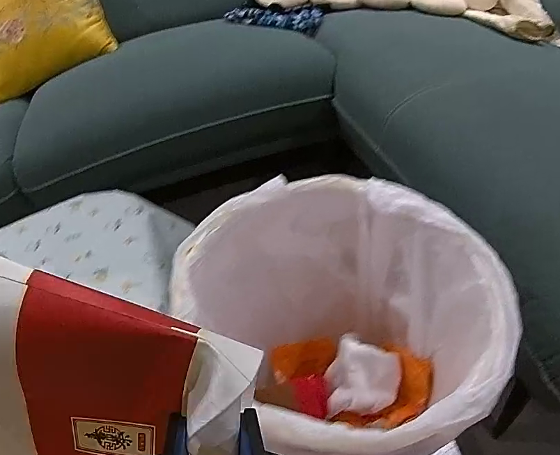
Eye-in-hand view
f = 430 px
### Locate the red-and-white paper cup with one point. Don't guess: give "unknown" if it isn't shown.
79,389

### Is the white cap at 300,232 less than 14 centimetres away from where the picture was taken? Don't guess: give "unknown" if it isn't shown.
unknown

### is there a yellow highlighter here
Nope

